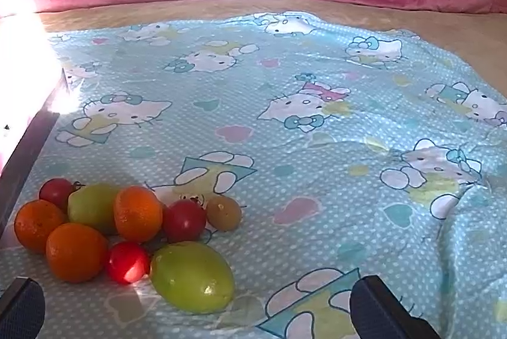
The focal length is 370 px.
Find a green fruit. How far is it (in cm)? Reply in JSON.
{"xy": [191, 277], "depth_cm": 21.0}
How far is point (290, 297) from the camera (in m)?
0.21
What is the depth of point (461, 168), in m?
0.30
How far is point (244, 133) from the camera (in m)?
0.36
